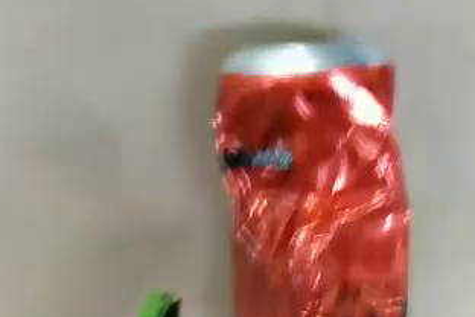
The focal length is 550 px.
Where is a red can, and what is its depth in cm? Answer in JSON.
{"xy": [303, 131], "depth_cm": 14.2}
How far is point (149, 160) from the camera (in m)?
0.175
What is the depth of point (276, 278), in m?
0.150
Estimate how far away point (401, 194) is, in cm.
15.2
